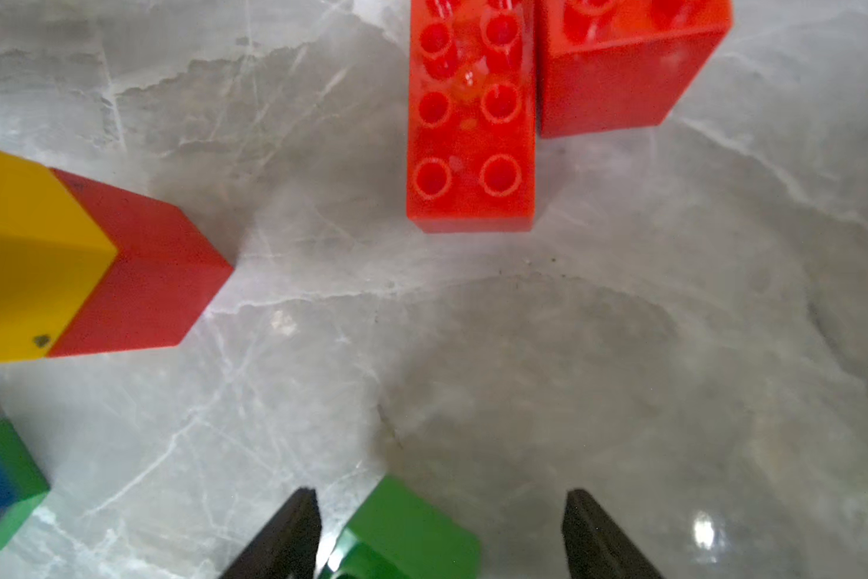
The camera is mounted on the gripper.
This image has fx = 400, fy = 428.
Putting the long red studded brick located at (469, 92) into the spot the square red studded brick located at (636, 37) currently occupies means moving it which way in the image, left or right?
A. left
B. right
Answer: B. right
After an up-down flip of the picture, where would the square red studded brick located at (636, 37) sit relative to the long red studded brick located at (469, 92): left or right?
A. right
B. left
Answer: A. right
